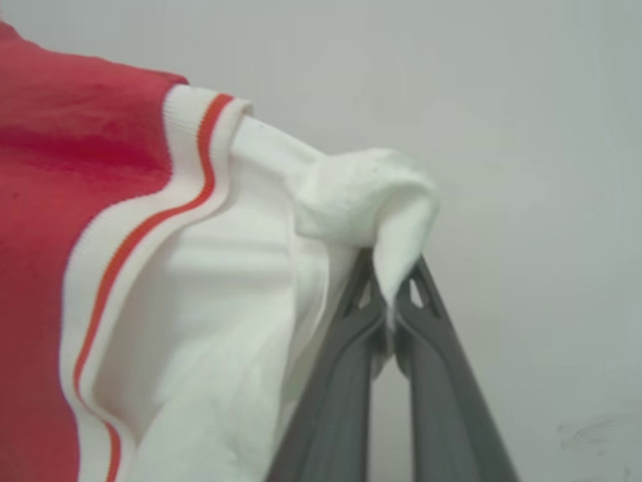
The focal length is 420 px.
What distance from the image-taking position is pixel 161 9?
0.358 m

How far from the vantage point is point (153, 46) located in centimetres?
37.1

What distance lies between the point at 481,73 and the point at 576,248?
0.182m

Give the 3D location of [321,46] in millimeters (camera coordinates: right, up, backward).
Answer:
(1, 171, -362)

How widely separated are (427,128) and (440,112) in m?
0.018

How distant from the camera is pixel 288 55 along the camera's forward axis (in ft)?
1.211

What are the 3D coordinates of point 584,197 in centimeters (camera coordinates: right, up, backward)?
(23.7, 3.9, -33.9)

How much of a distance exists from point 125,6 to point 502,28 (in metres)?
0.310

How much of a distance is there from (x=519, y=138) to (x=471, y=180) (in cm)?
5.6

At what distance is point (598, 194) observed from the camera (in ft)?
1.097

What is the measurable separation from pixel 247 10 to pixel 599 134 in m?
0.323

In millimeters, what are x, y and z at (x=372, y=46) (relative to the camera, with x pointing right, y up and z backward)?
(44, 170, -353)

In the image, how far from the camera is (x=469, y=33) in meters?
0.330

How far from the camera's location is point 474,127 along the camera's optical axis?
34.9 cm

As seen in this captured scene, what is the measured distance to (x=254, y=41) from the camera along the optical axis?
36.9 centimetres

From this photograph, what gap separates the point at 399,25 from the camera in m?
0.343

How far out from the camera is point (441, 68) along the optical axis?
13.54 inches

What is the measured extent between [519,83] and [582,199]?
0.119 m
